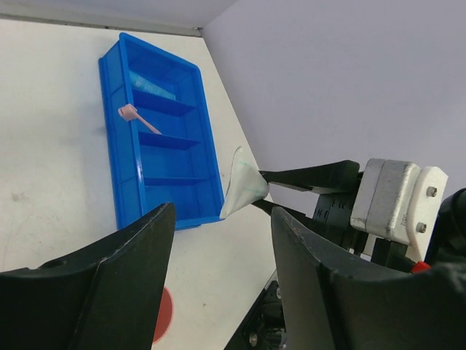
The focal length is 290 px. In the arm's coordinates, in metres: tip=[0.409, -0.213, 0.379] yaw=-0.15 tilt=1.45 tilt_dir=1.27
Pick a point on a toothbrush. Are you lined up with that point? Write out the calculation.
Toothbrush: pixel (129, 112)
Where the gripper would land if lowered vertically: (8, 276)
Offset right in the image ≈ 0.051 m
Offset up in the image ≈ 0.237 m
Image right, in the arm's axes = (cos(yaw), sin(yaw)) = (cos(-0.15), sin(-0.15)) = (0.989, -0.149)
Image up, in the arm's axes = (-sin(yaw), cos(yaw)) = (0.149, 0.989)
Move = offset right × image right + offset up × image up = 0.051 × (0.989, -0.149) + 0.237 × (0.149, 0.989) = (0.086, 0.227) m
Goal = tip + move = (0.409, -0.213) + (0.086, 0.227) = (0.495, 0.014) m
Length of the move = √(0.086² + 0.227²) = 0.243 m
Lined up (within 0.02 m)? 0.243 ≥ 0.02, so no
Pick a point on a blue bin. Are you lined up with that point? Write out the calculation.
Blue bin: pixel (120, 168)
Where the gripper would land if lowered vertically: (8, 276)
Offset right in the image ≈ 0.094 m
Offset up in the image ≈ 0.187 m
Image right, in the arm's axes = (cos(yaw), sin(yaw)) = (cos(-0.15), sin(-0.15)) = (0.989, -0.149)
Image up, in the arm's axes = (-sin(yaw), cos(yaw)) = (0.149, 0.989)
Move = offset right × image right + offset up × image up = 0.094 × (0.989, -0.149) + 0.187 × (0.149, 0.989) = (0.121, 0.171) m
Goal = tip + move = (0.409, -0.213) + (0.121, 0.171) = (0.530, -0.042) m
Length of the move = √(0.121² + 0.171²) = 0.209 m
Lined up (within 0.02 m)? 0.209 ≥ 0.02, so no
